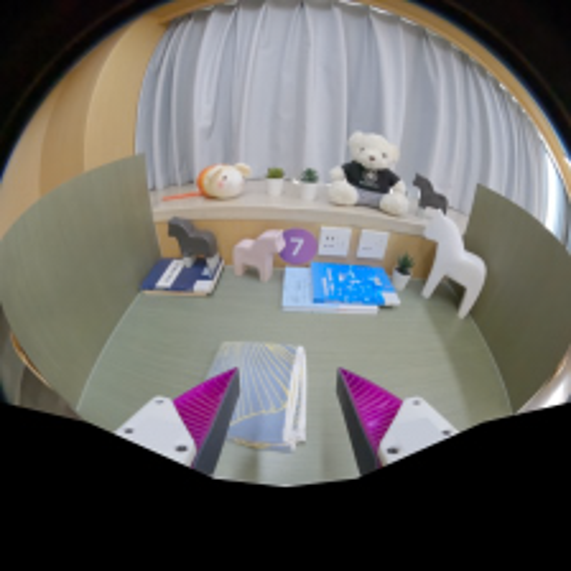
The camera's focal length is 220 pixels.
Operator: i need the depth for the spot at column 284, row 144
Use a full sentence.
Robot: Relative to the camera, the spot at column 284, row 144 sits at a depth of 88.2 centimetres.
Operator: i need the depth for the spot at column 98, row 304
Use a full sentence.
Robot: Relative to the camera, the spot at column 98, row 304 sits at a depth of 38.7 centimetres.
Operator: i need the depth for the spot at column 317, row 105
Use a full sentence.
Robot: Relative to the camera, the spot at column 317, row 105 sits at a depth of 70.8 centimetres.
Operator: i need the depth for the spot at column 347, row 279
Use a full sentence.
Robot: Relative to the camera, the spot at column 347, row 279 sits at a depth of 61.1 centimetres.
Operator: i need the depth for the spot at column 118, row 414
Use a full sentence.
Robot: Relative to the camera, the spot at column 118, row 414 sits at a depth of 27.5 centimetres.
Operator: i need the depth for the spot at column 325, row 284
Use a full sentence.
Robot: Relative to the camera, the spot at column 325, row 284 sits at a depth of 59.0 centimetres.
